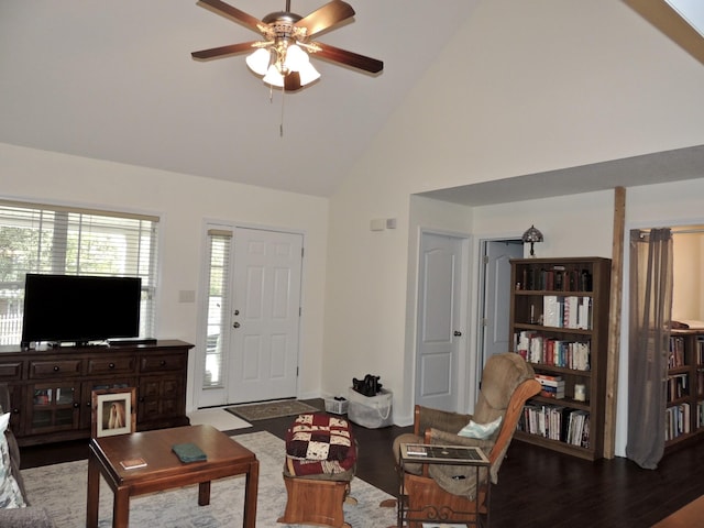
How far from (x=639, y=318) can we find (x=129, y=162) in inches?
194

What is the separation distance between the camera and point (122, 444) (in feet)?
9.46

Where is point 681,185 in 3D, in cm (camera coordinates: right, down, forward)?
(271, -65, 425)

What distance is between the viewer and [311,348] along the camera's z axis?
640 centimetres

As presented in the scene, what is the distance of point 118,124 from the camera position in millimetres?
4660

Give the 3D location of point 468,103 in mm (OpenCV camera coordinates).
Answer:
(1073, -1480, 4770)

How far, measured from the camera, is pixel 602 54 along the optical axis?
12.4 ft

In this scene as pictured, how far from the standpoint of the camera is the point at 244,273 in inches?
232

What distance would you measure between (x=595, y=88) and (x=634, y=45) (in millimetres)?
365

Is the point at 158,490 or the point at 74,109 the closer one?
the point at 158,490

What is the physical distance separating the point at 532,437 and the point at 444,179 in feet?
8.46

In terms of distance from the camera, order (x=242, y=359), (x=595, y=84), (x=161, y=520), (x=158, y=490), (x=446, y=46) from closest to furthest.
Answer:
(x=158, y=490)
(x=161, y=520)
(x=595, y=84)
(x=446, y=46)
(x=242, y=359)

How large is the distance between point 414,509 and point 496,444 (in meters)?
0.59

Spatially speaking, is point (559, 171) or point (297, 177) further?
point (297, 177)

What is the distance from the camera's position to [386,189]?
223 inches

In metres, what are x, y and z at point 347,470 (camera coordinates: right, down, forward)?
(-0.03, 1.20, 3.00)

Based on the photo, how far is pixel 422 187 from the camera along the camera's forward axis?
5227 millimetres

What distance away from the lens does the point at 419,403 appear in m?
5.50

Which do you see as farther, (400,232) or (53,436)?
(400,232)

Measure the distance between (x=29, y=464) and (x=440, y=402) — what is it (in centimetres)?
388

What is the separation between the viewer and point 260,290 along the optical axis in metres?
6.01

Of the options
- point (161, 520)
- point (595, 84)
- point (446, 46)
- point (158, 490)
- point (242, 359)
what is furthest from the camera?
point (242, 359)

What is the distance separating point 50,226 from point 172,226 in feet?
3.61
